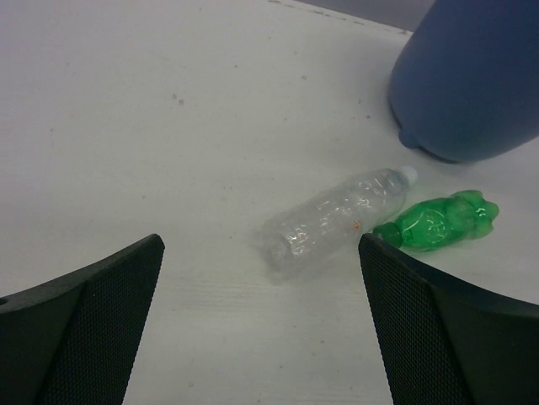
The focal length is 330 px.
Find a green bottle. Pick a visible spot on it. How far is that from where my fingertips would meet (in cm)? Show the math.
Where the fingertips would meet: at (256, 259), depth ≈ 14.8 cm
Green bottle: at (434, 224), depth ≈ 37.0 cm
Ahead = object depth − fingertip depth = 37.0 − 14.8 = 22.2 cm
Right of the fingertips ≈ 18.9 cm
Down from the fingertips ≈ -0.3 cm
Straight-line distance = √(ahead² + right² + down²) = √(22.2² + 18.9² + (-0.3)²) = 29.2 cm
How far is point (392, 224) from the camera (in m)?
0.37
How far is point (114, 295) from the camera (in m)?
0.11
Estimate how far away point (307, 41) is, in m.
0.50
